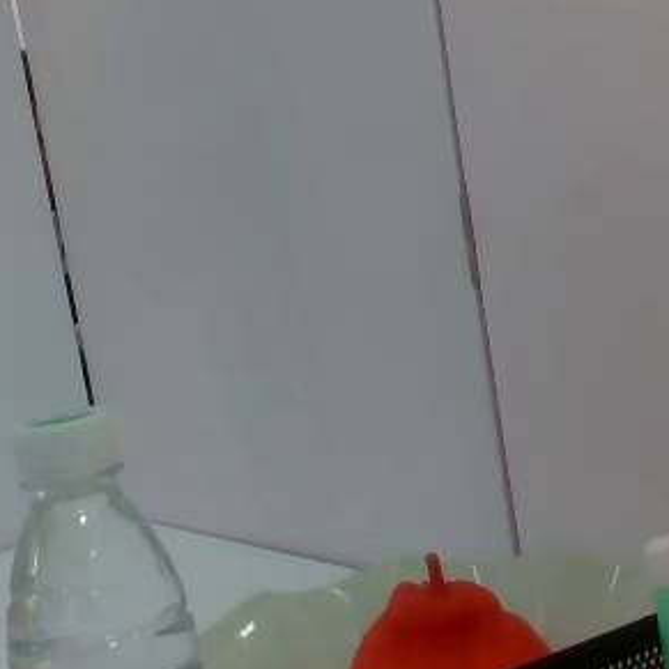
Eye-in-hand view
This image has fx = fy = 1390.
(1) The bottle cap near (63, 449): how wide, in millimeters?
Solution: 20 mm
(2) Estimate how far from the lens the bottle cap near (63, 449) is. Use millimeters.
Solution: 418 mm
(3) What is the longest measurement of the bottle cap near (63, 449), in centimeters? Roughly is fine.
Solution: 3 cm
